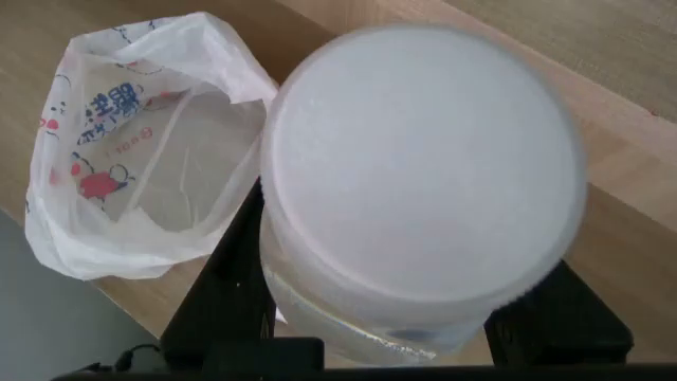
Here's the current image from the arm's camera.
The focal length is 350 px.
How far back from the lens is the surface at 160,131?
1: 18.7in 2: 67.2in 3: 35.5in 4: 9.9in
-> 1
How far off is the surface at 120,219 from whoever took this picture?
1: 25.6in 2: 16.5in
-> 2
I want to know how far the surface at 115,97 is from the surface at 58,114.
1: 3.2in 2: 1.7in 3: 6.2in
-> 1
How far is the surface at 224,155 to the surface at 31,15?
1: 15.5in 2: 9.8in
-> 1
What's the length of the vector from the surface at 120,219 to the surface at 157,171?
1: 5.2in 2: 9.1in 3: 15.8in 4: 3.0in
-> 4
Please verify whether the lens is less than 38in from the surface at 115,97.
1: No 2: Yes
-> 2
